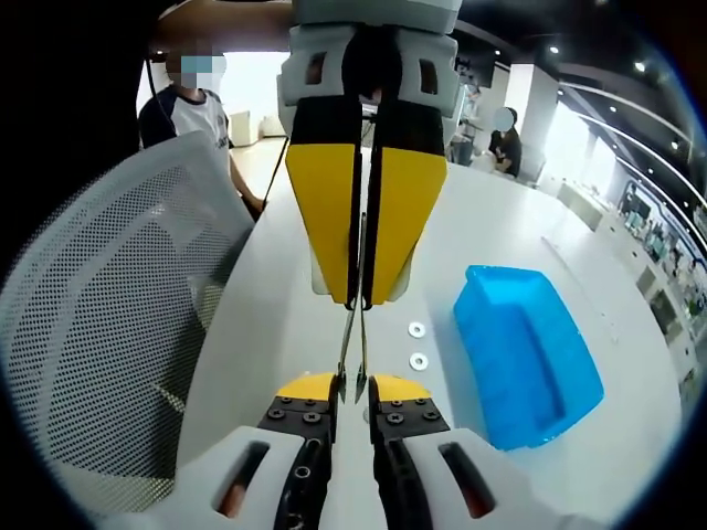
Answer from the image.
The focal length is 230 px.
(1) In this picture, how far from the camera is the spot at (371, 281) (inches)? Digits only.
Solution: 2.7
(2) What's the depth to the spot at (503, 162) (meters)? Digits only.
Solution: 1.707
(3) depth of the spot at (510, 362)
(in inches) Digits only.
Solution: 5.1
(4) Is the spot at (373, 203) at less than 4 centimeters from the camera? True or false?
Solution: False
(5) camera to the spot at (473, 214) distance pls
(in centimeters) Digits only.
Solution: 41.3
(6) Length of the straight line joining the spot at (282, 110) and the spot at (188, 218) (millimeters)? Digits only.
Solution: 205
